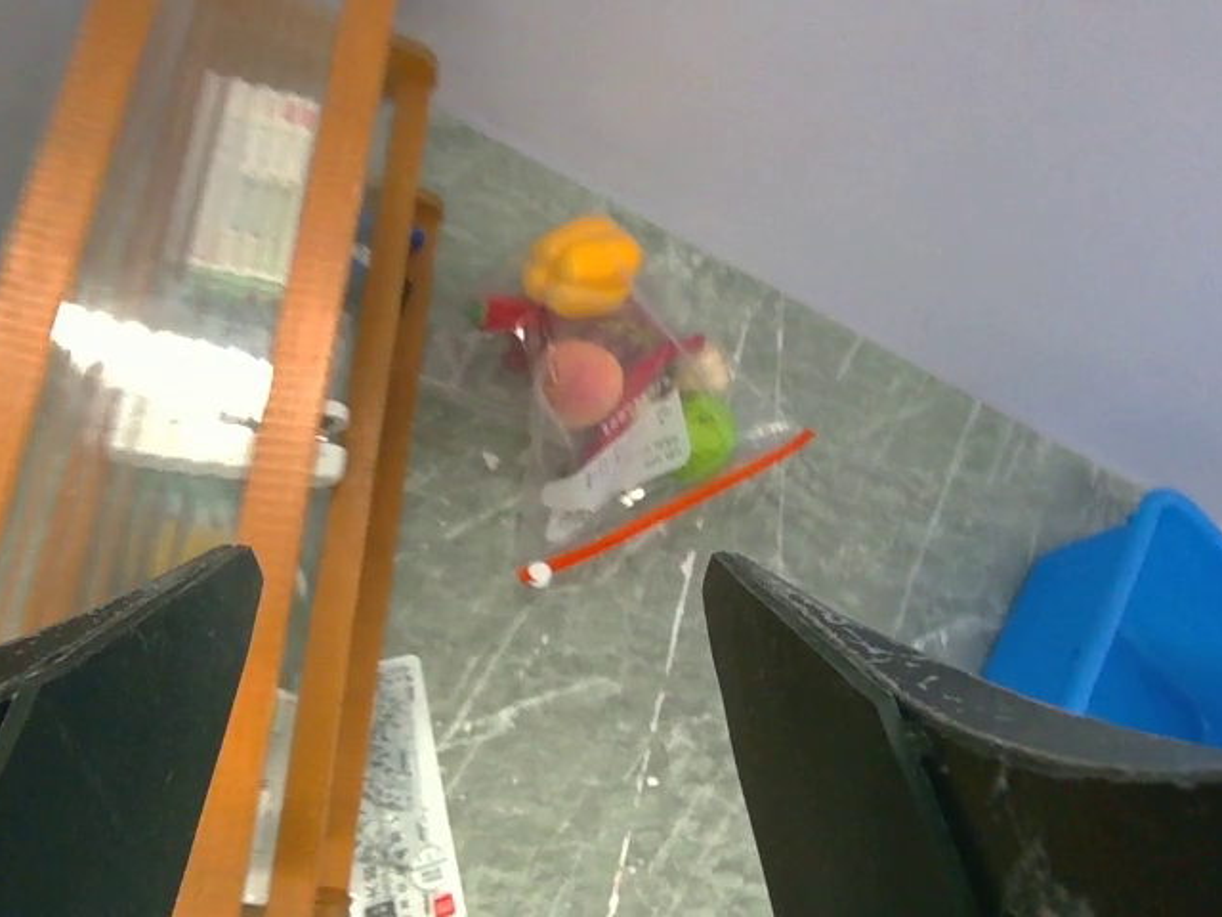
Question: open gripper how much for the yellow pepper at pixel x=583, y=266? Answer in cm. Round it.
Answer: ~9 centimeters.

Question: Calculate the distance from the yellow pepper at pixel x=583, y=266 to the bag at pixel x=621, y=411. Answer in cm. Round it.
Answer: ~11 centimeters.

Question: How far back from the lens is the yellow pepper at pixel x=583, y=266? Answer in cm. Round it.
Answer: ~60 centimeters.

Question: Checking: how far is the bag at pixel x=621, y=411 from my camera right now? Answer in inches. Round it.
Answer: ~23 inches.

